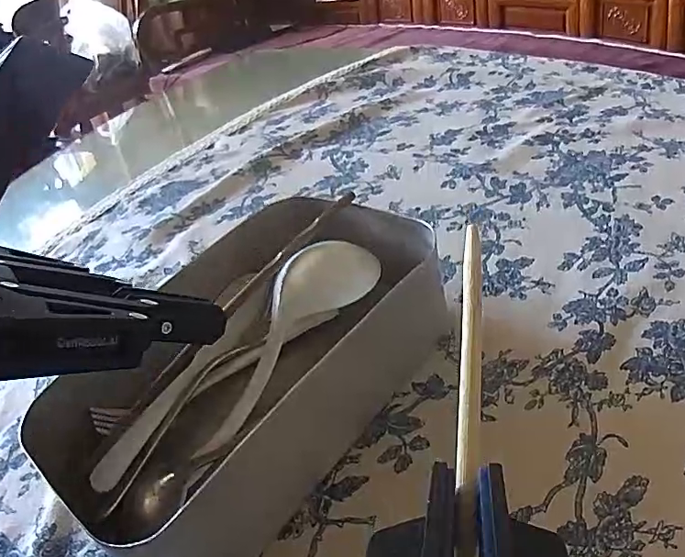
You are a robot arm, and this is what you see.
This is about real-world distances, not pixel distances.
- line length the point at 123,220 to the point at 82,224: 0.062 meters.
- line length the point at 18,136 to the point at 54,75: 0.021 meters.
- line length the point at 616,400 to the point at 72,336: 0.223 meters.
